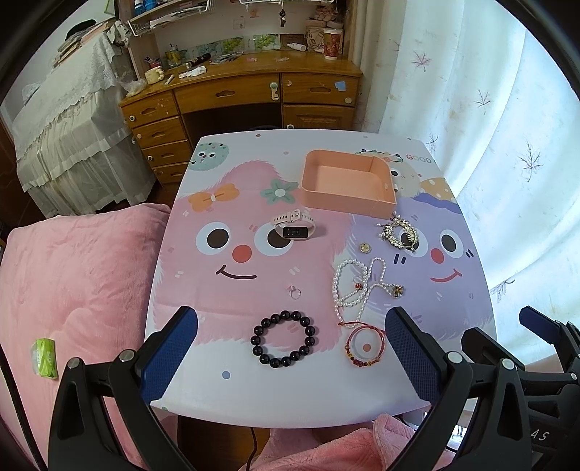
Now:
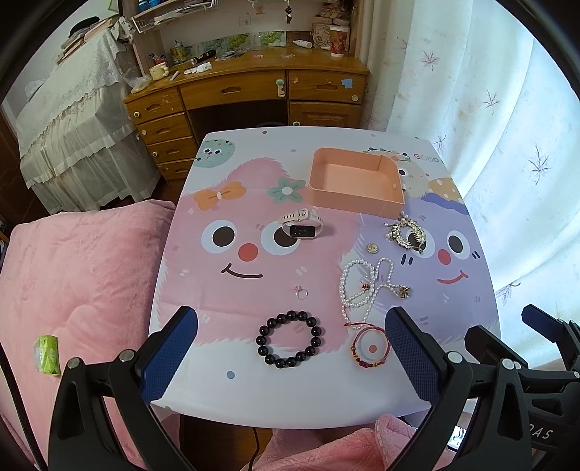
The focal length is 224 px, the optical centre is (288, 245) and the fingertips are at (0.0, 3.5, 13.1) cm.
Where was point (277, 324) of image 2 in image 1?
[271, 323]
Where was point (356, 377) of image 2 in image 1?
[351, 376]
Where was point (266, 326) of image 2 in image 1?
[261, 326]
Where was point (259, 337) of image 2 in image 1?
[253, 337]
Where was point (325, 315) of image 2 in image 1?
[318, 314]
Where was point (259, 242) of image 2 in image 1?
[253, 243]
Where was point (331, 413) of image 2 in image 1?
[326, 412]
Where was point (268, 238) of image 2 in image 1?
[261, 240]
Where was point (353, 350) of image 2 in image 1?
[347, 349]
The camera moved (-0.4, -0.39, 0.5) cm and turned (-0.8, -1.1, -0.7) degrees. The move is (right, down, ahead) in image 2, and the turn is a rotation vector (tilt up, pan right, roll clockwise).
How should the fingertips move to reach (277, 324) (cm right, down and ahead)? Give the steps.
Match in image 1: (271, 323)
Lens distortion: small
Without the rotation = (271, 323) rotated by (0.8, 1.1, 0.7) degrees = (274, 319)
Parallax in y = 319 − 324 = -5 px, too small to triangulate
Depth by eye ≈ 31.6 cm
Right of the camera ≈ -1.6 cm
Down from the camera ≈ 11.5 cm
From the fingertips = (right, down, depth) − fingertips = (-1.6, 11.5, 31.6) − (0.0, 3.5, 13.1) = (-1.6, 8.0, 18.5) cm
Would the fingertips close on that exact spot? no
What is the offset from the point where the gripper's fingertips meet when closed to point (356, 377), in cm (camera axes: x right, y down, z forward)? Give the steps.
Match in image 1: (351, 376)
Lens distortion: too large to triangulate
Depth by eye ≈ 27.3 cm
Right of the camera ≈ 9.8 cm
Down from the camera ≈ 19.0 cm
From the fingertips = (right, down, depth) − fingertips = (9.8, 19.0, 27.3) − (0.0, 3.5, 13.1) = (9.8, 15.5, 14.2) cm
Would the fingertips close on that exact spot? no
